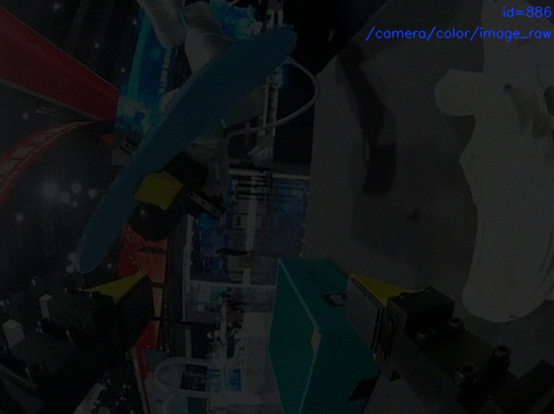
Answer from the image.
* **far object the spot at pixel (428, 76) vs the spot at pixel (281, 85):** the spot at pixel (281, 85)
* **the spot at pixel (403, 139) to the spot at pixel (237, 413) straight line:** 565 cm
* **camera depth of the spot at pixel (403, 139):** 42 cm
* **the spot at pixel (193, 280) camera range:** 561 cm
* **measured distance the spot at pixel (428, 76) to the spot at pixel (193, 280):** 596 cm
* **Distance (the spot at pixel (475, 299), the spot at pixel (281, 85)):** 245 cm
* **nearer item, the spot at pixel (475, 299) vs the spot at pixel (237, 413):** the spot at pixel (475, 299)
